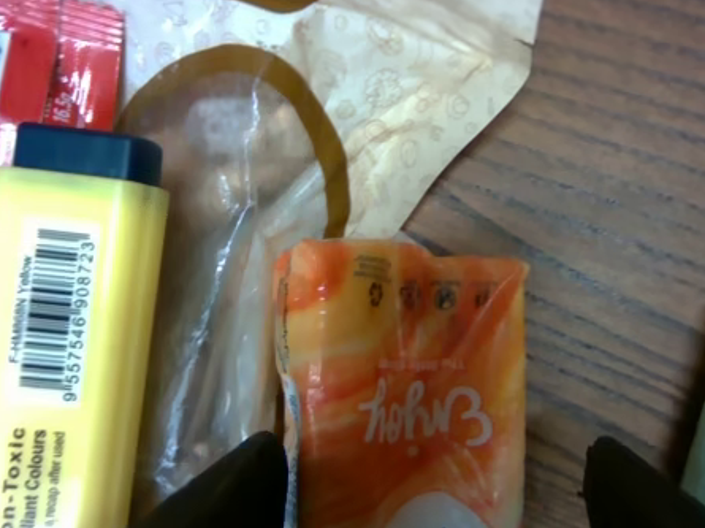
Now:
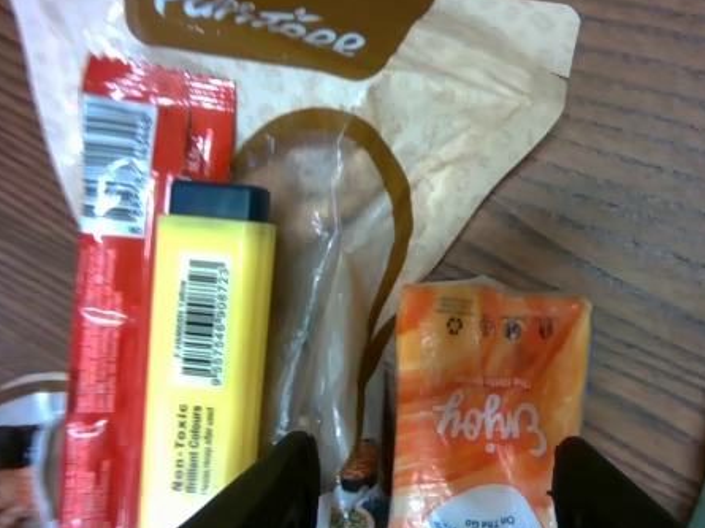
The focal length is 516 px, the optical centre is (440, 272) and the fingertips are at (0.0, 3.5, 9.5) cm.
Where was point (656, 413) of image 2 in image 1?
[619, 424]
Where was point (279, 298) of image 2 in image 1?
[172, 291]
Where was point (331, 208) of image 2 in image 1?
[244, 173]
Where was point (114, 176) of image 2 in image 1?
out of view
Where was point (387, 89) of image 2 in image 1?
[319, 28]
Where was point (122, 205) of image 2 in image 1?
out of view
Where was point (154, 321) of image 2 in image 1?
out of view
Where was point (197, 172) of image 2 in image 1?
[65, 122]
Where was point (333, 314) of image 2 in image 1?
[245, 312]
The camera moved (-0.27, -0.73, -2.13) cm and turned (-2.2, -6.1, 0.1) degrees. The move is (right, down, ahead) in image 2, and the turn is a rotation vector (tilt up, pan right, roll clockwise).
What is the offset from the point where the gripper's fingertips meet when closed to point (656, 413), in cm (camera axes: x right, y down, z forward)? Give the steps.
Match in image 1: (619, 424)
Lens distortion: small
With the camera's turn undone = (619, 424) rotated by (2.2, 6.1, -0.1) degrees = (681, 408)
Disparity in x = 681 − 656 = 25 px
Pixels from centre = 681 − 440 = 241 px
Depth = (focal length × move right − pixels from centre × move ahead) / disparity = (516 × (-0.27) − 241 × (-2.13)) / 25 = (-139.32 − (-513.33)) / 25 = 374.01 / 25 = 15.0 cm
Right of the camera = (x − centre x) × depth / focal length = (656 − 440) × 15.0 / 516 = 6.3 cm
Down from the camera = (y − centre y) × depth / focal length = (413 − 272) × 15.0 / 516 = 4.1 cm
Offset = (right, down, depth) − fingertips = (6.3, 4.1, 15.0) − (0.0, 3.5, 9.5) = (6.3, 0.6, 5.5) cm
Would closing now pinch that exact spot? no
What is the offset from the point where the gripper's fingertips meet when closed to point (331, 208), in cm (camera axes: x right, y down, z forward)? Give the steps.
Match in image 1: (244, 173)
Lens distortion: small
With the camera's turn undone = (244, 173) rotated by (2.2, 6.1, -0.1) degrees = (303, 156)
Disparity in y = 156 − 208 = -52 px
Pixels from centre = 156 − 272 = -116 px
Depth = (focal length × move down − pixels from centre × move ahead) / disparity = (516 × (-0.73) − (-116) × (-2.13)) / (-52) = (-376.68 − 247.08) / (-52) = -623.76 / (-52) = 12.0 cm
Right of the camera = (x − centre x) × depth / focal length = (331 − 440) × 12.0 / 516 = -2.5 cm
Down from the camera = (y − centre y) × depth / focal length = (208 − 272) × 12.0 / 516 = -1.5 cm
Offset = (right, down, depth) − fingertips = (-2.5, -1.5, 12.0) − (0.0, 3.5, 9.5) = (-2.5, -5.0, 2.5) cm
Would closing now pinch that exact spot? no
